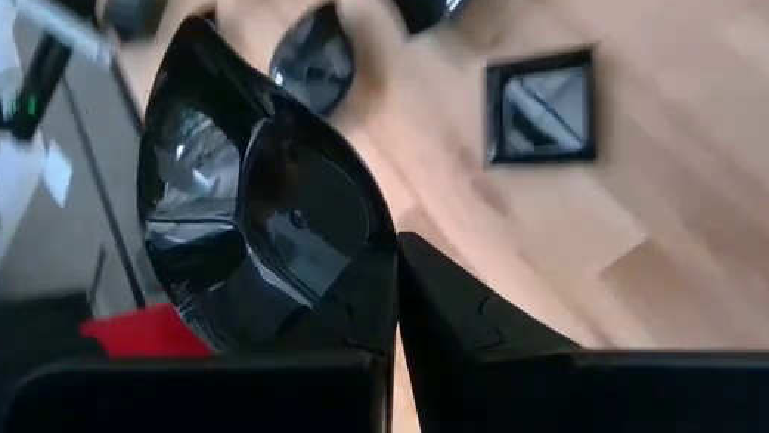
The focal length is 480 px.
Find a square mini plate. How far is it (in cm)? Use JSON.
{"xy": [540, 87], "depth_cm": 27.2}
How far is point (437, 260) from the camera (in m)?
0.088
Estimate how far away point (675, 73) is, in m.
0.236
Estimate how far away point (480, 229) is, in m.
0.293
